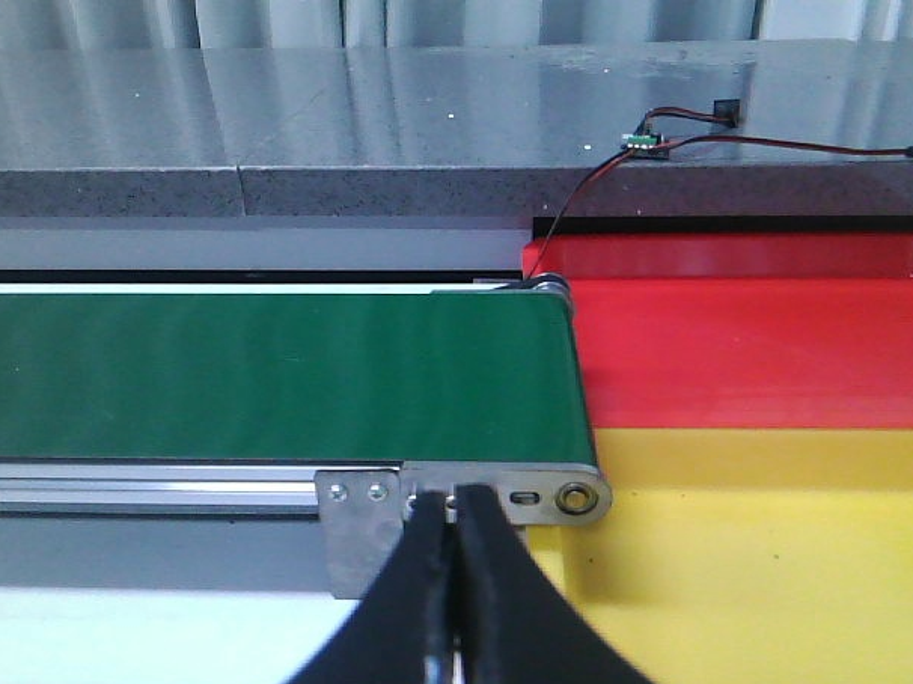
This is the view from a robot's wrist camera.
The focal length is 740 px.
[request] Up or down in my own frame, to aim at the yellow tray at pixel column 772, row 574? Reply in plain English.
[reply] In the gripper's camera frame, the direction toward the yellow tray at pixel column 772, row 574 is down.
[request] In which direction and by how much should the end effector translate sideways to align with the yellow tray at pixel column 772, row 574? Report lengths in meters. Reply in plain English.
[reply] Centering the tool tip on the yellow tray at pixel column 772, row 574 calls for a sideways translation of 0.134 meters right.
[request] how far till the fingertips are even with the yellow tray at pixel column 772, row 574
Report lengths in meters. Reply in plain English.
[reply] The fingertips would come level with the yellow tray at pixel column 772, row 574 after a forward move of 0.159 meters.
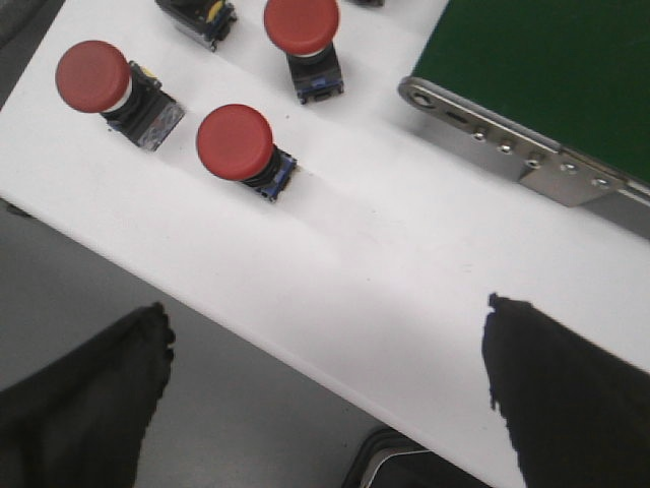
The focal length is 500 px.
[request] Up or down in my own frame, to aim at the green belt at pixel column 547, row 70? Reply in plain English.
[reply] In the gripper's camera frame, the direction toward the green belt at pixel column 547, row 70 is up.
[request] In which direction and by how much should the end effector translate sideways to align with the green belt at pixel column 547, row 70? Report lengths in meters. Reply in plain English.
[reply] Centering the tool tip on the green belt at pixel column 547, row 70 calls for a sideways translation of 0.108 meters right.
[request] how far till the fingertips are even with the green belt at pixel column 547, row 70
Report lengths in meters. Reply in plain English.
[reply] The fingertips would come level with the green belt at pixel column 547, row 70 after a forward move of 0.151 meters.
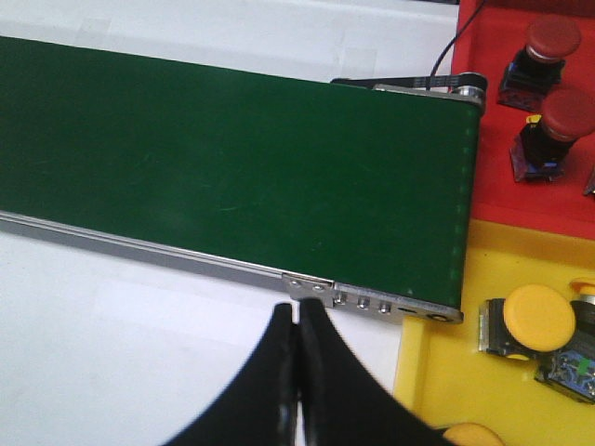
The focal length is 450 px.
[request] In which direction and by how much should the end effector translate sideways to align with the red tray at pixel column 493, row 139? Report lengths in meters. Reply in plain English.
[reply] Centering the tool tip on the red tray at pixel column 493, row 139 calls for a sideways translation of 0.166 meters right.
[request] how far till the fingertips are even with the yellow tray at pixel column 502, row 269
Report lengths in meters. Reply in plain English.
[reply] The fingertips would come level with the yellow tray at pixel column 502, row 269 after a forward move of 0.208 meters.
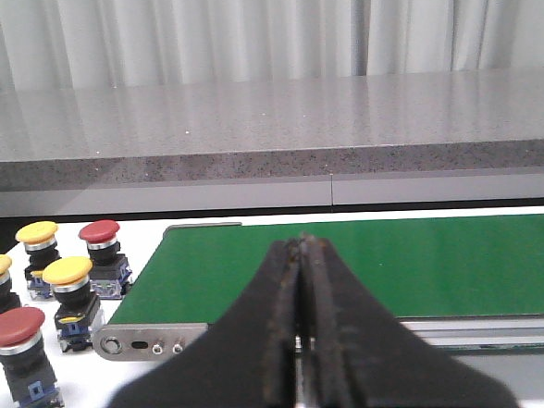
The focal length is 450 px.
[request] In which direction and by how much should the end effector translate sideways to align with the green conveyor belt at pixel column 416, row 260? Report lengths in meters. Reply in plain English.
[reply] Centering the tool tip on the green conveyor belt at pixel column 416, row 260 calls for a sideways translation of 0.103 meters right.
[request] how far till the fingertips are even with the green conveyor belt at pixel column 416, row 260
Report lengths in meters. Reply in plain English.
[reply] The fingertips would come level with the green conveyor belt at pixel column 416, row 260 after a forward move of 0.230 meters.
